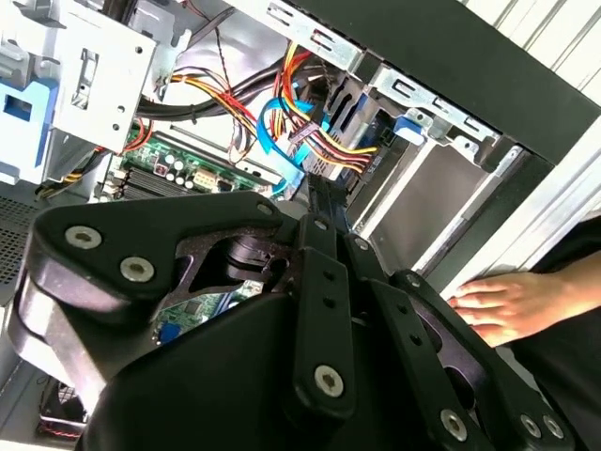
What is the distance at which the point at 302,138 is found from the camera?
0.202 metres

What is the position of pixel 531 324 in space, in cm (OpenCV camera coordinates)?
(28.8, 12.5, 45.5)

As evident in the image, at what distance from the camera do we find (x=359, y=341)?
0.287 feet

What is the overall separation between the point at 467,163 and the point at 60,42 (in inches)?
9.84

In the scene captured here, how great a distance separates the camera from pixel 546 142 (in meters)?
0.205

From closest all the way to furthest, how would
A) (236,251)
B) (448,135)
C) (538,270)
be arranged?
1. (236,251)
2. (448,135)
3. (538,270)

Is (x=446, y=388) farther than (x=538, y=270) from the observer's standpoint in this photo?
No

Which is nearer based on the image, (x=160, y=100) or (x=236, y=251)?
(x=236, y=251)

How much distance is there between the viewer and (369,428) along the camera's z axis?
0.219ft

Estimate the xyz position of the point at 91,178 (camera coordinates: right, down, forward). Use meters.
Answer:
(-0.205, -0.045, 0.364)

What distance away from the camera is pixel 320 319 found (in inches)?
3.02

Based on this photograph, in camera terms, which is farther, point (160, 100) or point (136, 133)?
point (136, 133)

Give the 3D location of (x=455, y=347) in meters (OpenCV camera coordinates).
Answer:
(0.044, 0.034, 0.103)

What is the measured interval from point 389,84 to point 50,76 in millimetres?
164

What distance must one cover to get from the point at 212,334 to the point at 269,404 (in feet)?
0.056

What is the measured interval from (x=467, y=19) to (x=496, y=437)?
170mm

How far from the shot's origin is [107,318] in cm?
6.6

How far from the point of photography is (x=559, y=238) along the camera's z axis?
476mm

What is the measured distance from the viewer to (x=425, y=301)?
0.114 m

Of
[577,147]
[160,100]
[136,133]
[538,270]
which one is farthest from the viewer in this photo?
[538,270]

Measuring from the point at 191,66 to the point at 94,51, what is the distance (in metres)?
0.155

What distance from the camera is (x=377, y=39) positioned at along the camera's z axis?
0.171 m

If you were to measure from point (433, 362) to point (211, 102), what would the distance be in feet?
0.866
